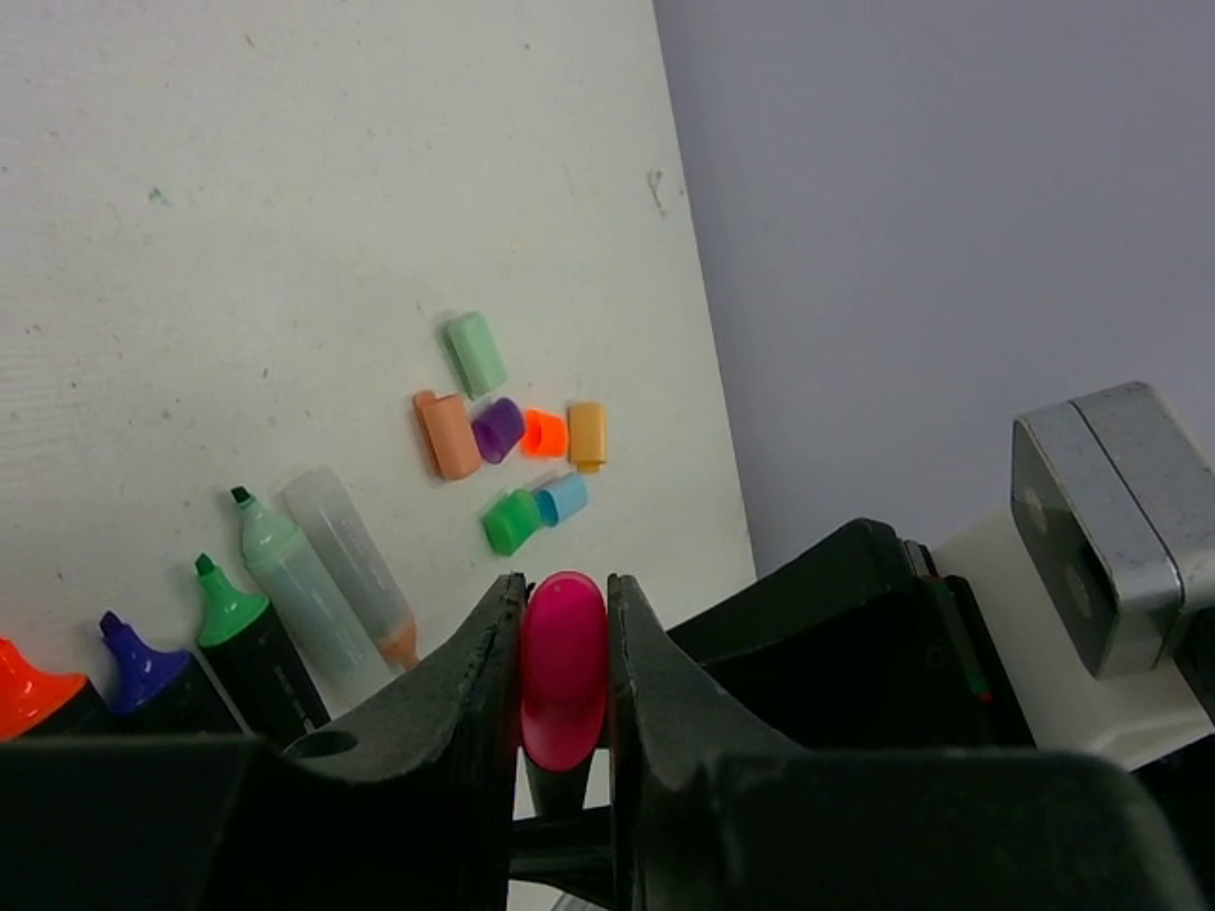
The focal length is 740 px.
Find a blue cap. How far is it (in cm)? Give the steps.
Position in the image: (149, 672)
Opposite edges: (112, 707), (144, 644)
Size in the image = sqrt((144 - 112)^2 + (707 - 644)^2) = 71 px
True size ≈ 2.0 cm
Depth = focal length * true size / size in the image = 740 * 2.0 / 71 = 20.8 cm
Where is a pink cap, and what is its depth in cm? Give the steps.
Position in the image: (562, 640)
Opposite edges: (562, 574), (567, 769)
Size in the image = sqrt((567 - 562)^2 + (769 - 574)^2) = 195 px
True size ≈ 3.4 cm
Depth = focal length * true size / size in the image = 740 * 3.4 / 195 = 12.9 cm
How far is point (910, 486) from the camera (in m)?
0.77
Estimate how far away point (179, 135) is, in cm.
26.4
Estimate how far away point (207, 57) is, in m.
0.28
